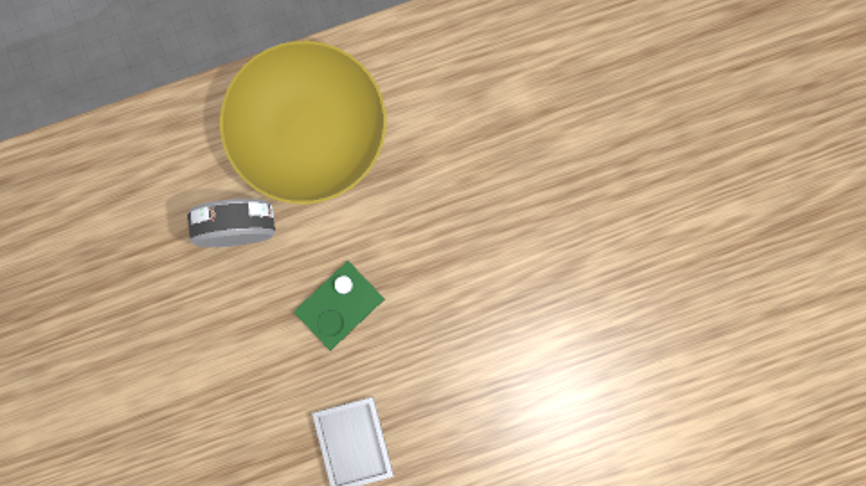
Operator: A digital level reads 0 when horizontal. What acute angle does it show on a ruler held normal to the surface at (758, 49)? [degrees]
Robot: 90°
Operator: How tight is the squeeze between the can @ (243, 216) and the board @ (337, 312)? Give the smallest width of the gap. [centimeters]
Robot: 7.1 cm
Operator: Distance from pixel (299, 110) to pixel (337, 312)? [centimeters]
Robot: 21.7 cm
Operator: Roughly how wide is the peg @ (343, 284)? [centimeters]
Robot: 1.8 cm
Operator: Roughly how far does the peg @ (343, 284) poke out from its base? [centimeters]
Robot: 1.1 cm
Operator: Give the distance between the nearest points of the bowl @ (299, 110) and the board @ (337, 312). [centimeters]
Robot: 6.8 cm
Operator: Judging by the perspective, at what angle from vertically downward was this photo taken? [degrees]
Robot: 7°
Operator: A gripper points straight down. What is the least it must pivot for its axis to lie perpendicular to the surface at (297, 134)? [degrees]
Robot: 0°
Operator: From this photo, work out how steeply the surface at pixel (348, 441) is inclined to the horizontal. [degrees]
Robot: 0°
